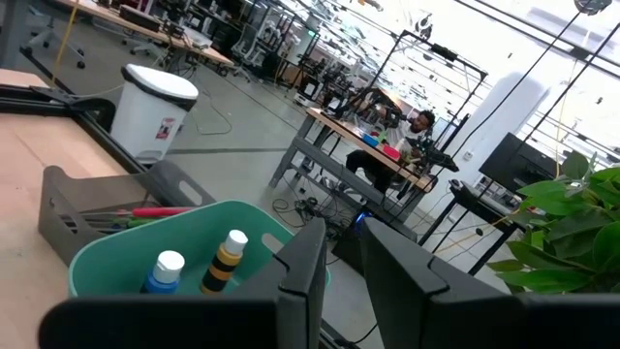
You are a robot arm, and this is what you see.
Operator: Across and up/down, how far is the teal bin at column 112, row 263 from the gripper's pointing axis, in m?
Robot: Left by 0.202 m, down by 0.127 m
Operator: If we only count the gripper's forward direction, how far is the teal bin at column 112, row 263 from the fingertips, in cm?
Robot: 15.4 cm
